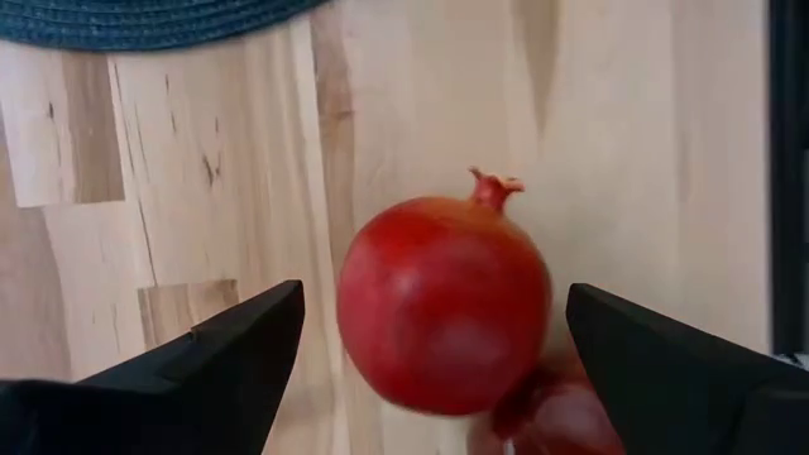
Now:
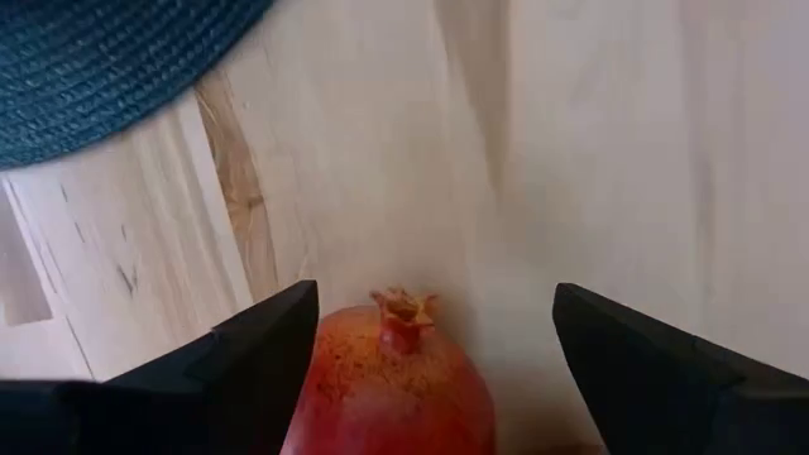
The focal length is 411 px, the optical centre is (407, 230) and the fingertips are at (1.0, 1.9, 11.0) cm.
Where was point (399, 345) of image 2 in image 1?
[493, 201]
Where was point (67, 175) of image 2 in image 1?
[175, 66]
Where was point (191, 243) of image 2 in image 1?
[279, 143]
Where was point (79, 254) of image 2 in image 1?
[167, 141]
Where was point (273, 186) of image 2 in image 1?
[362, 105]
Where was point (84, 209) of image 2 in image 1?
[182, 99]
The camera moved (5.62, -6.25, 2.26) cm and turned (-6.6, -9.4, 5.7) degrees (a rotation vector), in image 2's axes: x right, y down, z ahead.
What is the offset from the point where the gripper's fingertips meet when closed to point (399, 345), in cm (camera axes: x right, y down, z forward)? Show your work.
Match in image 1: (493, 201)
Lens distortion: small
Corrected for the turn = (493, 201) rotated by (6.6, 9.4, -5.7) degrees = (563, 138)
Parallax in y = 138 − 345 = -207 px
Pixels from centre = 138 − 230 = -92 px
Depth = (focal length × move down − pixels from centre × move ahead) ÷ parallax = (411 × (-6.25) − (-92) × 2.26) ÷ (-207) = (-2568.75 − (-207.92)) ÷ (-207) = -2360.83 ÷ (-207) = 11.4 cm
Right of the camera = (x − centre x) × depth ÷ focal length = (399 − 407) × 11.4 ÷ 411 = -0.2 cm
Down from the camera = (y − centre y) × depth ÷ focal length = (345 − 230) × 11.4 ÷ 411 = 3.2 cm
From the fingertips = (right, down, depth) − fingertips = (-0.2, 3.2, 11.4) − (1.0, 1.9, 11.0) = (-1.2, 1.3, 0.4) cm
Between the fingers? maybe
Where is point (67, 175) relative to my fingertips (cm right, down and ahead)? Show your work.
Match in image 1: (175, 66)
Lens distortion: small
Corrected for the turn = (175, 66) rotated by (6.6, 9.4, -5.7) degrees = (232, 44)
Parallax in x = 232 − 67 = 165 px
Pixels from centre = 232 − 407 = -175 px
Depth = (focal length × move right − pixels from centre × move ahead) ÷ parallax = (411 × 5.62 − (-175) × 2.26) ÷ 165 = (2309.82 − (-395.5)) ÷ 165 = 2705.32 ÷ 165 = 16.4 cm
Right of the camera ≈ -13.8 cm
Down from the camera ≈ -2.3 cm
From the fingertips = (right, down, depth) − fingertips = (-13.8, -2.3, 16.4) − (1.0, 1.9, 11.0) = (-14.8, -4.2, 5.4) cm
Between the fingers? no
